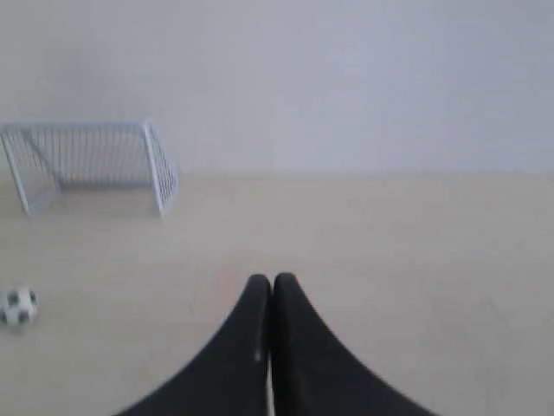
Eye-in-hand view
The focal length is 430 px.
Input: Tell me: the goal located at (x=91, y=165) or the ball located at (x=17, y=307), which is nearer the camera?
Output: the ball
Input: Could you work out the distance between the ball located at (x=17, y=307) and the goal located at (x=91, y=165)?
Output: roughly 30.2 cm
Input: In terms of distance to the camera, which is greater: the spot at pixel (x=149, y=68) or the spot at pixel (x=388, y=367)?
Output: the spot at pixel (x=149, y=68)
Input: Depth comparison between the spot at pixel (x=115, y=265) and the spot at pixel (x=476, y=381): which is farther?
Output: the spot at pixel (x=115, y=265)
